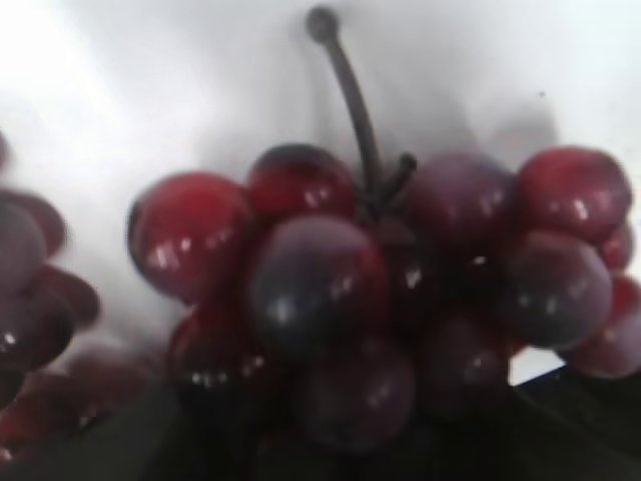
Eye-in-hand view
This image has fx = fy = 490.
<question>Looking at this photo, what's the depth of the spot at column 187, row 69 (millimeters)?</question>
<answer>about 94 mm</answer>
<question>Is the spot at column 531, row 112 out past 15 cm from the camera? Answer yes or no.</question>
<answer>no</answer>
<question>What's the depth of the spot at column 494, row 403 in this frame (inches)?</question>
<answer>about 3.2 in</answer>
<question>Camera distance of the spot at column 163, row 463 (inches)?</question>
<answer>about 2.6 in</answer>
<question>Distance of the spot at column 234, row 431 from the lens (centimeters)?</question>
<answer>about 7.8 cm</answer>
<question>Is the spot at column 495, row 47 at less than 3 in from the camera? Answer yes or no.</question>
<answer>no</answer>
